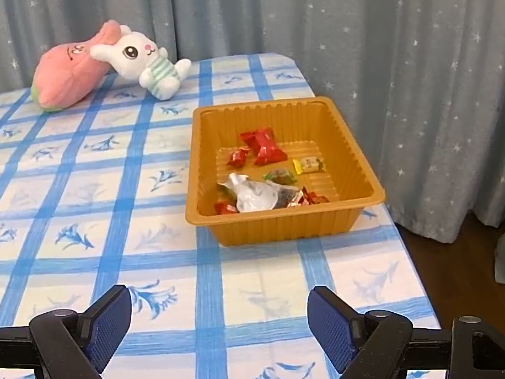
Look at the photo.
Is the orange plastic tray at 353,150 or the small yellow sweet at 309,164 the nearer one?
orange plastic tray
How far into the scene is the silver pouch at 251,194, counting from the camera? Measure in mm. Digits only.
497
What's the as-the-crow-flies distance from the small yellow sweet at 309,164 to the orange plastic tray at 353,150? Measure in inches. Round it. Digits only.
4
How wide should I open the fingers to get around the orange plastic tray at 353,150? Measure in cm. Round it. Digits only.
22
